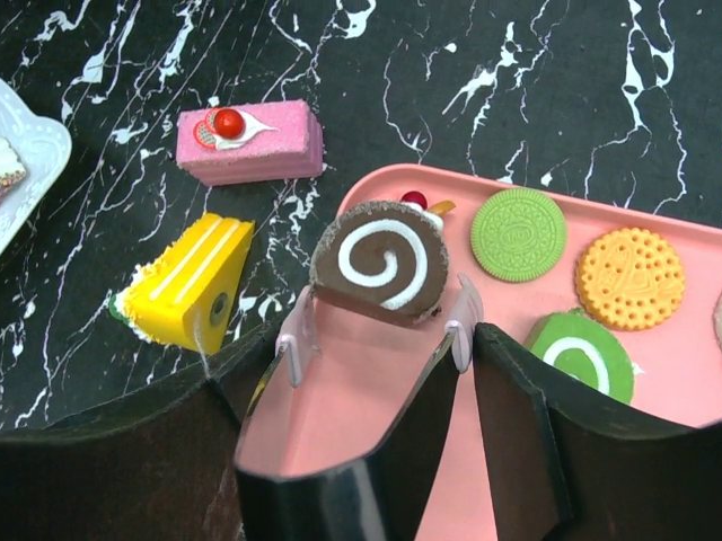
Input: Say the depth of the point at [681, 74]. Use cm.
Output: 24.0 cm
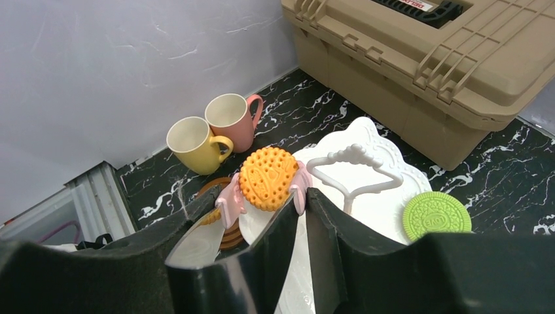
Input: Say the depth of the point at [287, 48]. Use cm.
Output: 71.3 cm
